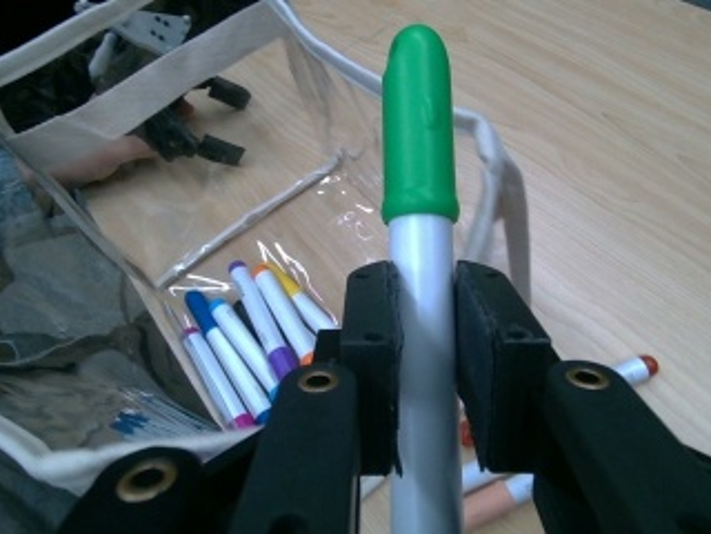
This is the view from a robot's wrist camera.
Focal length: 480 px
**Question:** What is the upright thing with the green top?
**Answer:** It is a marker with a green cap and a white barrel.

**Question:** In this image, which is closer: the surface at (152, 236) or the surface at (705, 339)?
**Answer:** the surface at (705, 339)

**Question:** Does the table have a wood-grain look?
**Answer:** Yes, the tabletop has a light wood-grain look.

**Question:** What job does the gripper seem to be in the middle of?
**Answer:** It seems to be moving markers between the table and a clear bag.

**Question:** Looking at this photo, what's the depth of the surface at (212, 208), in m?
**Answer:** approximately 0.45 metres

